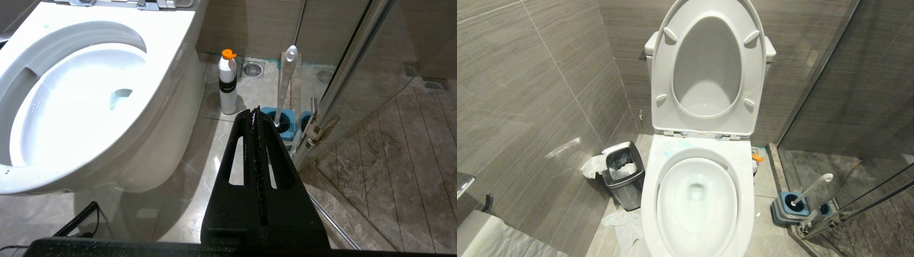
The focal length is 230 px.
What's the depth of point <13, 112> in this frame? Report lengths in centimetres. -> about 48.0 cm
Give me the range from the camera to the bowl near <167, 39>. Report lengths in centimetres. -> about 51.0 cm
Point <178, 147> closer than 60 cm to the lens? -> no
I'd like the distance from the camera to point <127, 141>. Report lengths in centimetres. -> about 41.6 cm
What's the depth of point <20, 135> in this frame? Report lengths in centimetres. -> about 46.8 cm
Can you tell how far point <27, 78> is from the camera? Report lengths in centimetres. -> about 51.7 cm
